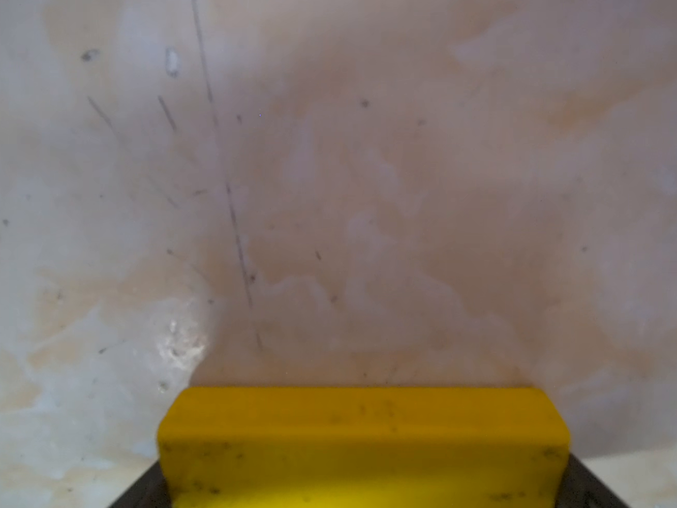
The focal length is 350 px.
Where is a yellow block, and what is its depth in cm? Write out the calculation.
Position in the image: (291, 456)
Edge pixels: (160, 456), (567, 458)
Apparent size = √((567 - 160)² + (458 - 456)²) = 407 px
Physical size ≈ 9.0 cm
Depth = focal length · physical size / apparent size = 350 · 9.0 / 407 = 7.7 cm
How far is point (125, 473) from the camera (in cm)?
10.0
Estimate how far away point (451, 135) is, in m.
0.069
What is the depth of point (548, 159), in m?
0.070
